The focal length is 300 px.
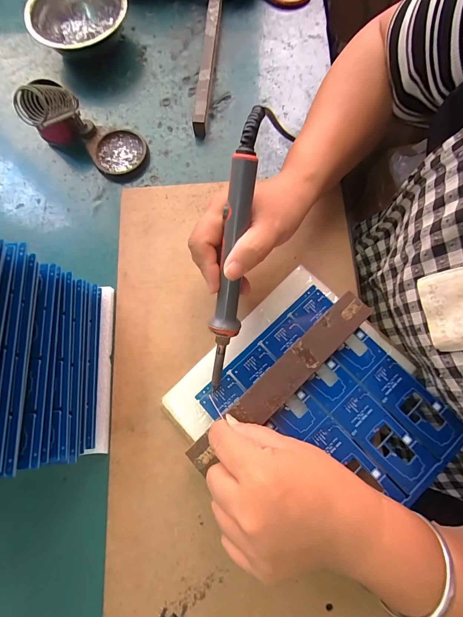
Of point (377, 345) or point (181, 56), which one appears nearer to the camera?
point (377, 345)

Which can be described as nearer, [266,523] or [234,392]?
[266,523]

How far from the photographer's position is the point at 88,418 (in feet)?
0.926

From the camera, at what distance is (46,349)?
0.811 feet

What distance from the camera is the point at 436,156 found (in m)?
0.225

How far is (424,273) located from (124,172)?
1.127 feet

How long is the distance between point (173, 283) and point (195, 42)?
33.5 centimetres

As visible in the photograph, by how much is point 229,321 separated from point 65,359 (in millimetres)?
151

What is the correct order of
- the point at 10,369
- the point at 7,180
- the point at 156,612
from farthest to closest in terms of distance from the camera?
the point at 7,180 > the point at 156,612 > the point at 10,369

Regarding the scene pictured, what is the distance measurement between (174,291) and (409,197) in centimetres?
24.3

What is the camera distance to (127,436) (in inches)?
11.69

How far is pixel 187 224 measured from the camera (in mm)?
349

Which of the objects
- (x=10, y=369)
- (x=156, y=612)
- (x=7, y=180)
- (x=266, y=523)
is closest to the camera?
(x=266, y=523)

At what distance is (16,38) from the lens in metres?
0.408

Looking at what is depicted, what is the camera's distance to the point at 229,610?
0.260 m

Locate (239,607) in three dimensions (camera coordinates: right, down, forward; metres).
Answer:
(0.007, 0.263, 0.261)

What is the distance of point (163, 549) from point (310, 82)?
547 millimetres

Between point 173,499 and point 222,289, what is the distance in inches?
8.16

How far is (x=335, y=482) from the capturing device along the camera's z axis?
192 mm

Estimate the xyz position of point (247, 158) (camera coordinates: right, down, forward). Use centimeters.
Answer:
(1.1, -10.1, 19.9)

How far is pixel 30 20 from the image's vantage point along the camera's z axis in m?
0.372

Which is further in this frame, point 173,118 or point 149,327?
point 173,118

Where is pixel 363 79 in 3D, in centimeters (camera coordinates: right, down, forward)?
(11.4, -19.9, 25.7)
